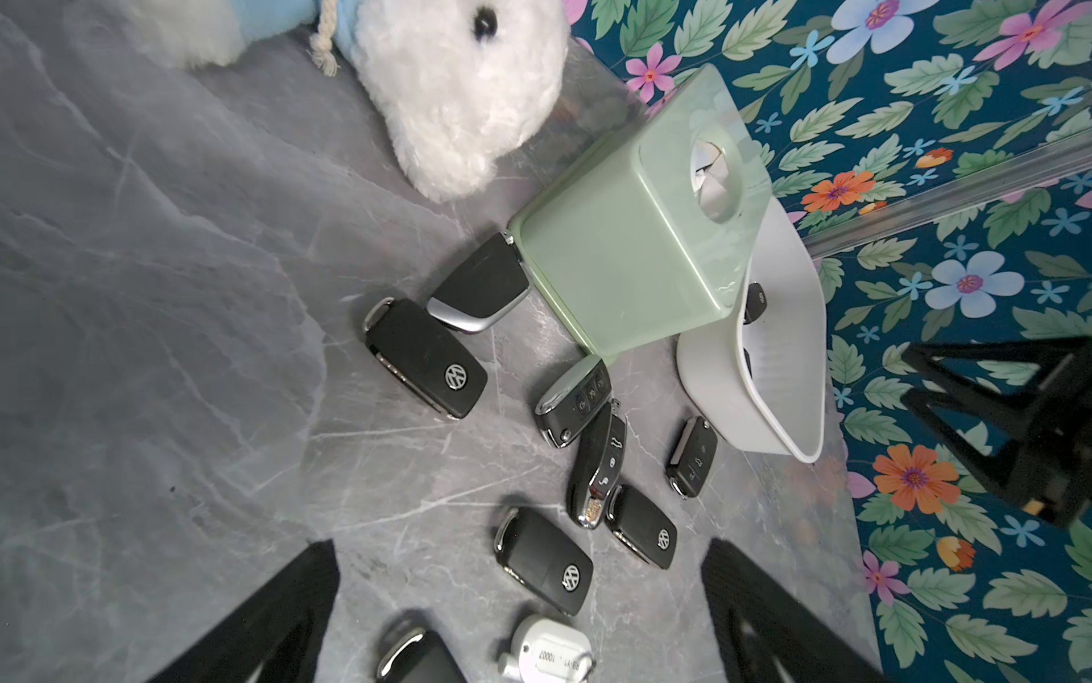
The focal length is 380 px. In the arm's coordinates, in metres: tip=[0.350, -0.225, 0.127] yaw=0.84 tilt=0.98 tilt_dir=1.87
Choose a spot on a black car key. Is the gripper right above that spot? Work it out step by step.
Black car key: pixel (415, 347)
Going straight down, the gripper lands at: (384, 523)
Gap right in the image ≈ 0.001 m
Gap up in the image ≈ 0.076 m
Image right, in the arm's axes = (cos(yaw), sin(yaw)) = (cos(0.84), sin(0.84)) = (0.667, 0.745)
Image up, in the arm's axes = (-sin(yaw), cos(yaw)) = (-0.745, 0.667)
Move = gap right × image right + gap up × image up = 0.001 × (0.667, 0.745) + 0.076 × (-0.745, 0.667) = (-0.056, 0.051) m
Target = tip + move = (0.350, -0.225) + (-0.056, 0.051) = (0.294, -0.174) m
Distance to move = √((-0.056)² + 0.051²) = 0.076 m
Lined up (within 0.02 m)? 0.076 ≥ 0.02, so no
